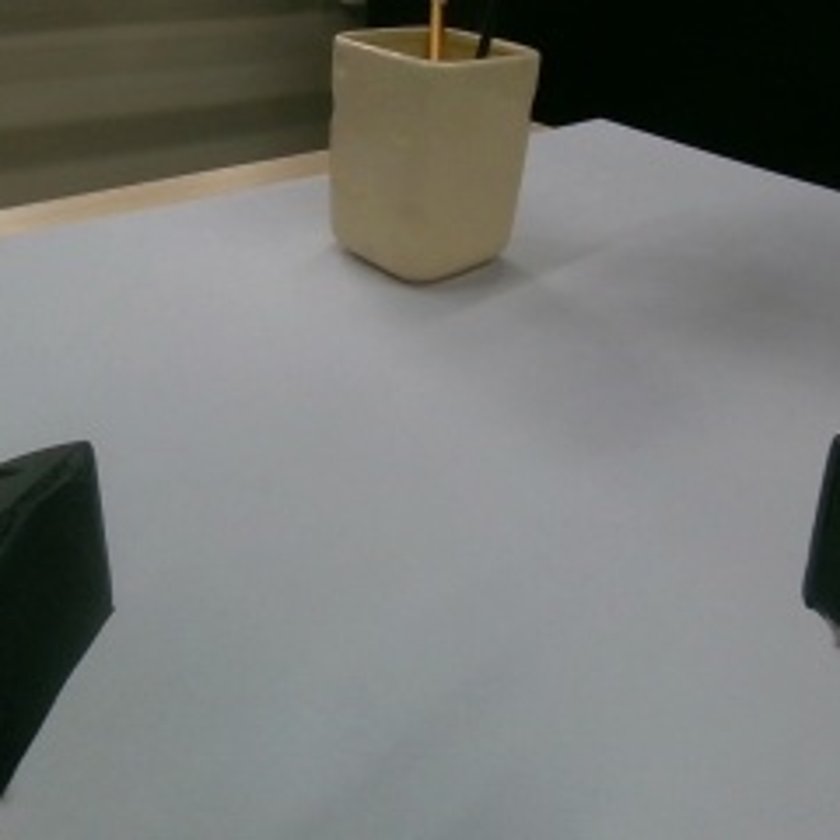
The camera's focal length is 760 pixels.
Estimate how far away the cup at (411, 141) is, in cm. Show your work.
Physical size ≈ 10.0 cm
Opposite edges: (330, 141), (526, 141)
Apparent size = 526 - 330 = 196 px
Depth = focal length * physical size / apparent size = 760 * 10.0 / 196 = 38.8 cm
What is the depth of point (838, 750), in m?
0.196
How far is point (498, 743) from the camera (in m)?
0.191
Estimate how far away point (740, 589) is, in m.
0.239
